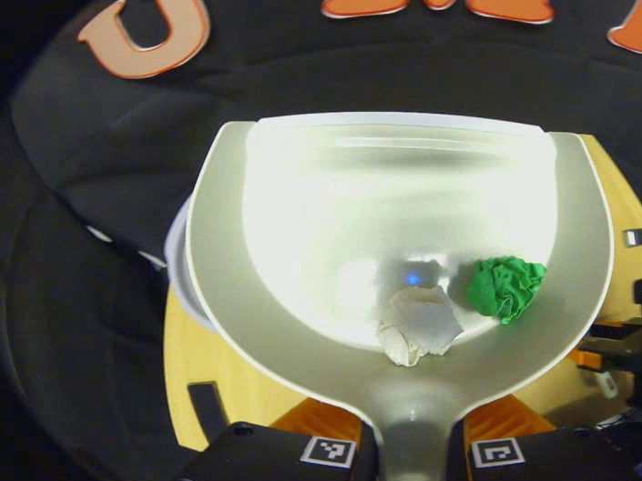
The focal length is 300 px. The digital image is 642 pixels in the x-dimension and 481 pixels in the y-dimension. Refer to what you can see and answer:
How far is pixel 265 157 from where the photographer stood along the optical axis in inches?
6.40

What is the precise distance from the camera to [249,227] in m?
0.161

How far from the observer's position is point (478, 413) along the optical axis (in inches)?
2.95

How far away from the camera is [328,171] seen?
15.7 centimetres

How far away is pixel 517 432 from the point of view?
5.7 cm

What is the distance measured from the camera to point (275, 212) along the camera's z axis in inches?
6.42

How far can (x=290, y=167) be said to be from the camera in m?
0.161
